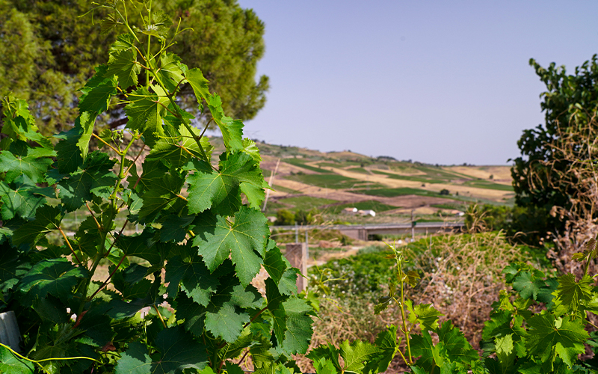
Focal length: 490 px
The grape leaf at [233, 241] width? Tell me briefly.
Probably around 5.7 inches.
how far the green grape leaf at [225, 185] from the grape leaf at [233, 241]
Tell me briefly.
It comes to 4.3 inches.
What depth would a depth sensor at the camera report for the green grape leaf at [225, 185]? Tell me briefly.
I'd estimate 36.6 inches.
